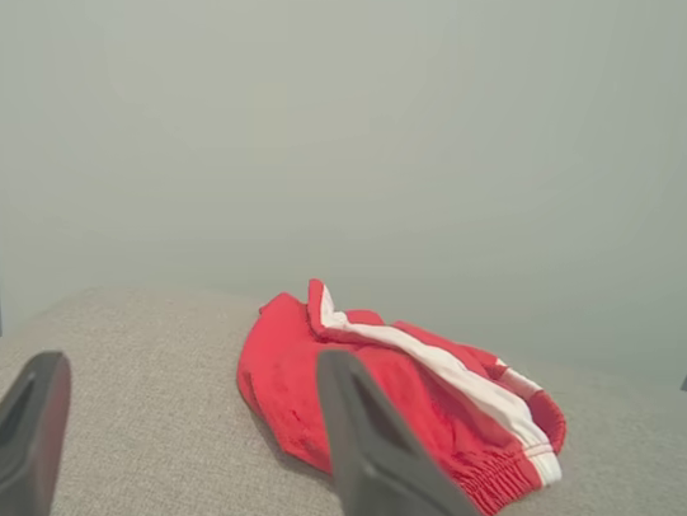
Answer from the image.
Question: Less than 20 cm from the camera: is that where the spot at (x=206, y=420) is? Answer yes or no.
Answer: No.

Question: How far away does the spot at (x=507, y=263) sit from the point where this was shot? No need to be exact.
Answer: 83 cm.

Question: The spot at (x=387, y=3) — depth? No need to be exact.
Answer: 74 cm.

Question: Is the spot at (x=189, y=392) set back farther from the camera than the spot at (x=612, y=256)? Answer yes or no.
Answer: No.

